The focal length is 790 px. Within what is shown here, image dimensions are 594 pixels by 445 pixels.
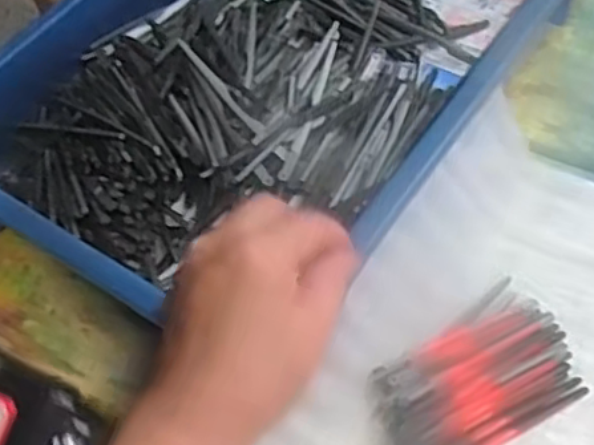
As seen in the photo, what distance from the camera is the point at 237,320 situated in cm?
29.8

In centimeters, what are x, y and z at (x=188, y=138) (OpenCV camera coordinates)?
(-6.6, -5.1, 48.0)

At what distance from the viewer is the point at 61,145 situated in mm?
506

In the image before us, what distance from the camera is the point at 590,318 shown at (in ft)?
1.48

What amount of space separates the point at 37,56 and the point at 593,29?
0.39 m

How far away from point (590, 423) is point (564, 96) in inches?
9.26

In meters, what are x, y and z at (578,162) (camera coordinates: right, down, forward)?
(0.182, -0.039, 0.512)

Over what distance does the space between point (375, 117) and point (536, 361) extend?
172 millimetres

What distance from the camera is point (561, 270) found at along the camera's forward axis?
0.47 m

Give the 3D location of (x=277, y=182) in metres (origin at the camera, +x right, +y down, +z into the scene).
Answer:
(-0.012, -0.024, 0.467)

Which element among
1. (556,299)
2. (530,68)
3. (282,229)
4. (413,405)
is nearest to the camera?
(282,229)

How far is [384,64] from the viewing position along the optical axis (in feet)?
1.67

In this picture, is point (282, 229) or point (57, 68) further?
point (57, 68)

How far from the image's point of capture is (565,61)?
1.851ft

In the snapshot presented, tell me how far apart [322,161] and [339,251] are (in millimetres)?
147

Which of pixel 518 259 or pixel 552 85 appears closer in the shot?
pixel 518 259

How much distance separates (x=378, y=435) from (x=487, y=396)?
6.1 cm

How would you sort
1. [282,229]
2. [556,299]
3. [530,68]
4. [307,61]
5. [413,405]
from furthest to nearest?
[530,68], [307,61], [556,299], [413,405], [282,229]

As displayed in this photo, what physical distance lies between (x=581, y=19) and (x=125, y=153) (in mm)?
347

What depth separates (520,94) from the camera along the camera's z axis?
554mm

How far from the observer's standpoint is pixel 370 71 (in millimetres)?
506

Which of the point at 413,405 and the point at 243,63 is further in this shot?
the point at 243,63

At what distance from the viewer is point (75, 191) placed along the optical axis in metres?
0.48
